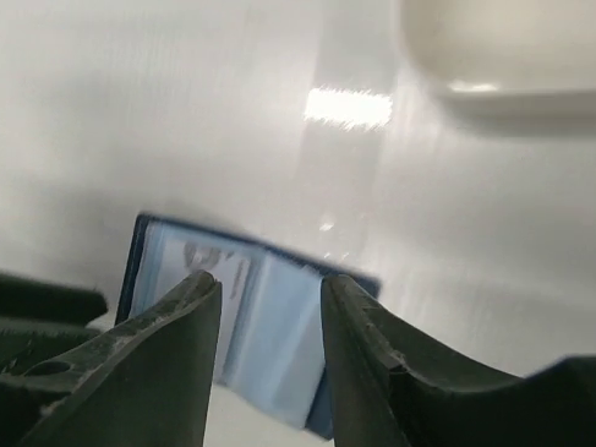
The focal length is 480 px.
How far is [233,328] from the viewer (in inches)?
11.87

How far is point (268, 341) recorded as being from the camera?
0.291 meters

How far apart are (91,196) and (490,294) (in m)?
0.276

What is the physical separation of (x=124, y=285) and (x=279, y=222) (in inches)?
4.99

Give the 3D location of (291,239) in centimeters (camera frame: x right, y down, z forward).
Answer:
(-0.4, 1.0, 29.7)

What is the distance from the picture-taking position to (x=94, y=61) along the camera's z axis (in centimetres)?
33.8

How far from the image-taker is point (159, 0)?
12.44 inches

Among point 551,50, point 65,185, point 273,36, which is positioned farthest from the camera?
point 65,185

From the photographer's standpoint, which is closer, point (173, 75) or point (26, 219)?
point (173, 75)

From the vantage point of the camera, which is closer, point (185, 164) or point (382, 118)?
point (382, 118)

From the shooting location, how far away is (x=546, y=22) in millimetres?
240

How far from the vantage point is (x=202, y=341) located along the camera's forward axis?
0.115 meters

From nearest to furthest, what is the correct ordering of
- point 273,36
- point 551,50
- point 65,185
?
point 551,50 < point 273,36 < point 65,185

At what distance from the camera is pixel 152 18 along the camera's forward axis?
1.046 ft

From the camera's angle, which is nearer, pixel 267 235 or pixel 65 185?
pixel 267 235

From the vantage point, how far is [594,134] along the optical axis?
0.239 meters

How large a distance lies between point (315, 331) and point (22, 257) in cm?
25.5

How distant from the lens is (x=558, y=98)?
0.242 meters

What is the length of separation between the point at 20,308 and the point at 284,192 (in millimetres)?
171

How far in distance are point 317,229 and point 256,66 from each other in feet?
0.353

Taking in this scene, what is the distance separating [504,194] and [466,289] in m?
0.055

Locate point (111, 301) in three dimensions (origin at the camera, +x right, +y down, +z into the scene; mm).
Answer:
(-138, 58, 349)

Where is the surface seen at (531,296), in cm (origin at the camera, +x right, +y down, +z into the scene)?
(12.2, 3.8, 25.5)
